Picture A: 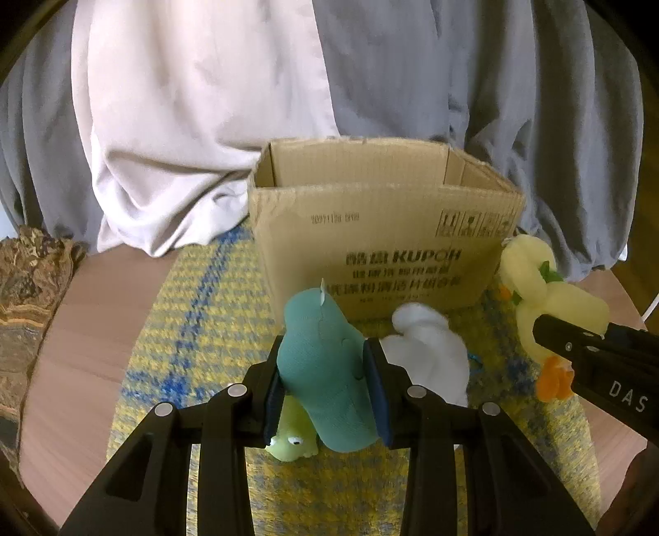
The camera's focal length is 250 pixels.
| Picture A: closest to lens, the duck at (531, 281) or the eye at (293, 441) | the duck |
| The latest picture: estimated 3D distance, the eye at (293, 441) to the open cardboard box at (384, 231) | 6.3 inches |
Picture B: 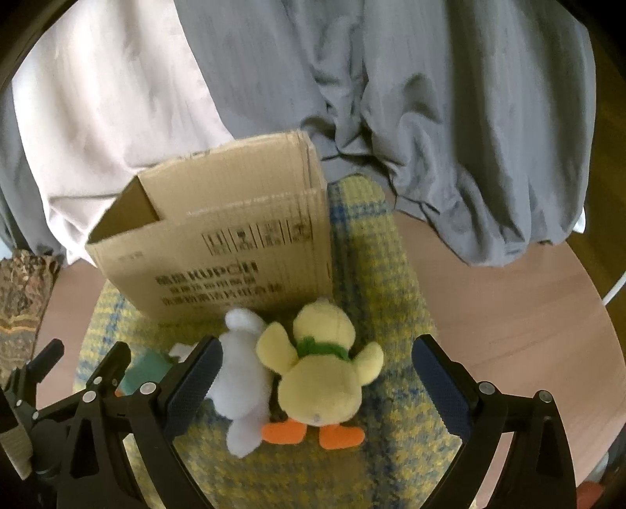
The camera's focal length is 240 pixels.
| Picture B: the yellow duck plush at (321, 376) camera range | 6.4 inches |
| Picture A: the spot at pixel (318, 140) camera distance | 10.2 inches |
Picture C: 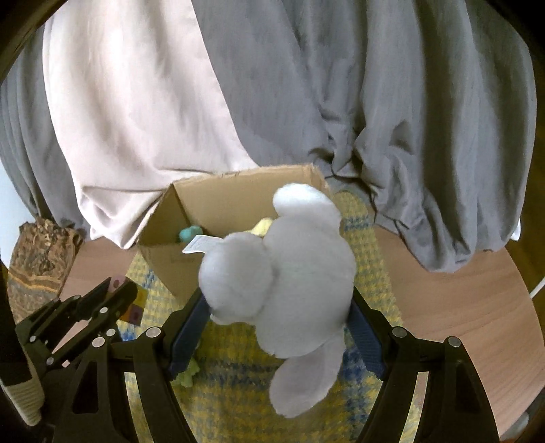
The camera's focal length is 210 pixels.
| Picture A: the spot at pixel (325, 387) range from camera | 3.7 inches |
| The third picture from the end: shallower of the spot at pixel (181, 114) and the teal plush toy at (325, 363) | the teal plush toy at (325, 363) |
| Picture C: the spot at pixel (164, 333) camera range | 2.7 inches |
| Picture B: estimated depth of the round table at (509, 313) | 9.4 inches |
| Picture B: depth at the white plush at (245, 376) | 6.9 inches |
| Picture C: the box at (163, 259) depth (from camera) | 8.5 inches |
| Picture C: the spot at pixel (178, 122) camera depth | 12.6 inches |
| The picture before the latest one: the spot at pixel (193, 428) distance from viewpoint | 7.2 inches |
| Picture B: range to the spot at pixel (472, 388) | 2.5 inches |
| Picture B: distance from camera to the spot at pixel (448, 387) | 2.8 inches |
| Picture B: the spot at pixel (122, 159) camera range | 11.8 inches |
